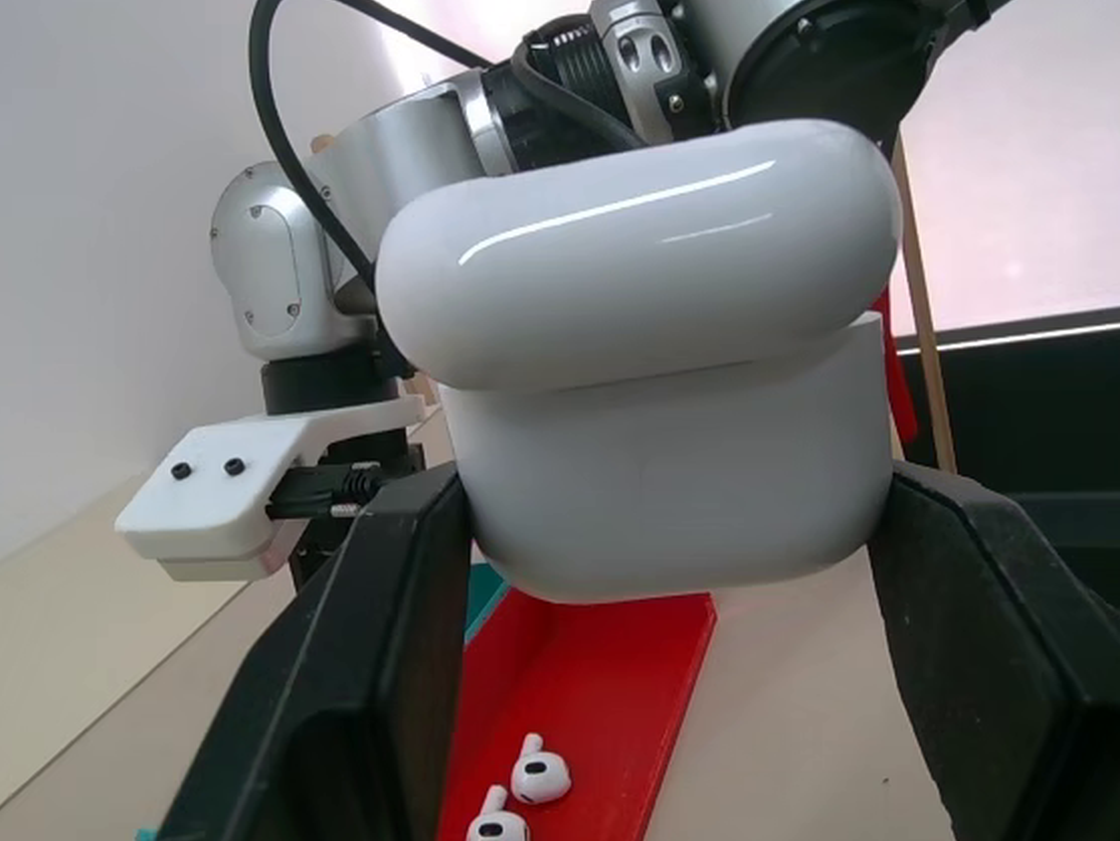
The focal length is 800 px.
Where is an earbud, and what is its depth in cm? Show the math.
Pixel: (539, 775)
Edge pixels: (513, 769), (568, 769)
Apparent span = 568 - 513 = 55 px
Physical span ~ 1.7 cm
Depth = focal length * physical span / apparent span = 800 * 1.7 / 55 = 24.7 cm
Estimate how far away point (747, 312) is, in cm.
7.5
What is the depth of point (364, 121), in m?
0.233
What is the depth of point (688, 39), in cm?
23.6
